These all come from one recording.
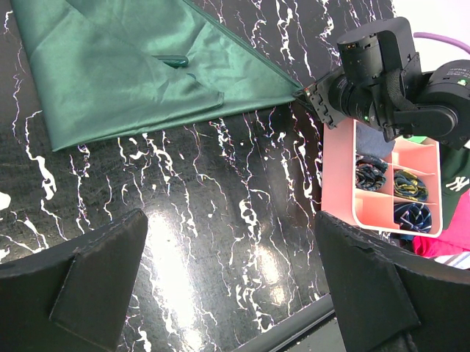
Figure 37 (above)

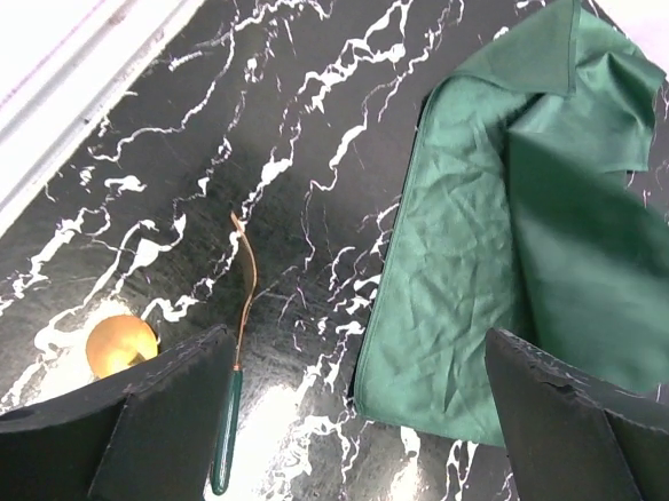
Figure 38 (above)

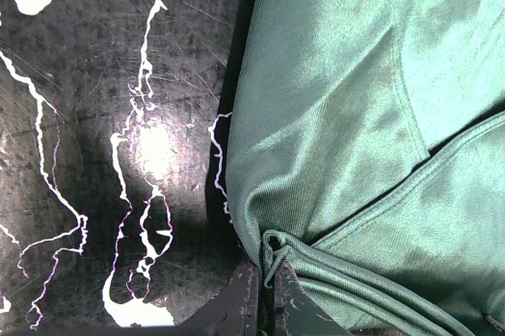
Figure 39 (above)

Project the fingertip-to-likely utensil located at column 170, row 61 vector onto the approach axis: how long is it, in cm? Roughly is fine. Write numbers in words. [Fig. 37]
Thirty-two centimetres
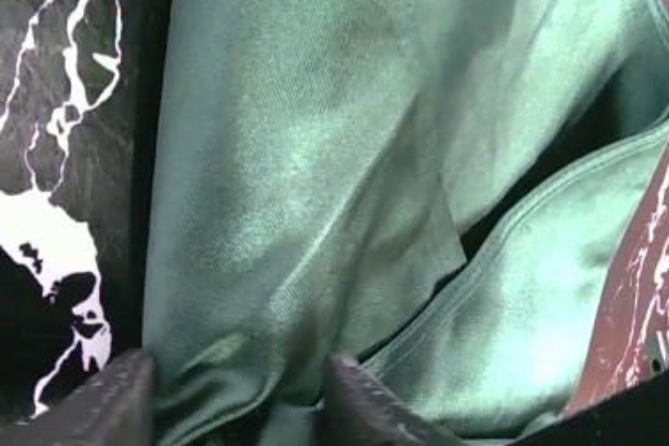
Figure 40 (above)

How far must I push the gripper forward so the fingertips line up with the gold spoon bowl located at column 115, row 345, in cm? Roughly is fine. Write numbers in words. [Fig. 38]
Seven centimetres
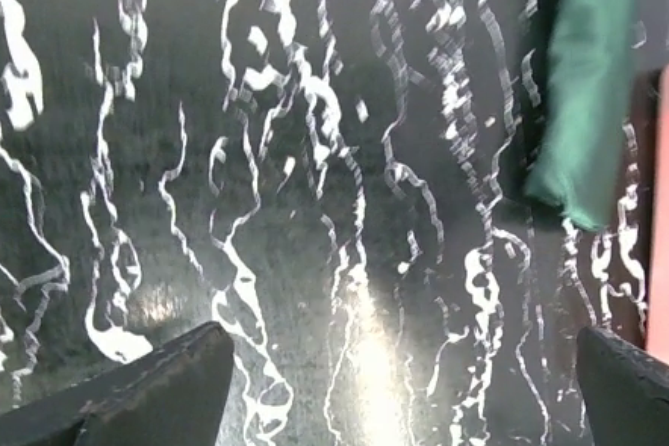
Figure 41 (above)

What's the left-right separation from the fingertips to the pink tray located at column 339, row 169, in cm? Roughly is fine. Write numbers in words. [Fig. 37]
Right by seventeen centimetres
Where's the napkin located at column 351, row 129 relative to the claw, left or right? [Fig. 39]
Right
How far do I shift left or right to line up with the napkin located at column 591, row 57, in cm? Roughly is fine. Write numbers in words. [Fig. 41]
Right by thirteen centimetres
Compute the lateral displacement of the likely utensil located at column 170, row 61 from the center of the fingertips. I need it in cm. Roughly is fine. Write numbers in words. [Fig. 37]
Left by ten centimetres
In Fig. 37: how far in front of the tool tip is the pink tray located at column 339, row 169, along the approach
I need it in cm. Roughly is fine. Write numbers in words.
Twenty-four centimetres
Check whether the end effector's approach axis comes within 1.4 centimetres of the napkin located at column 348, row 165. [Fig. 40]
No
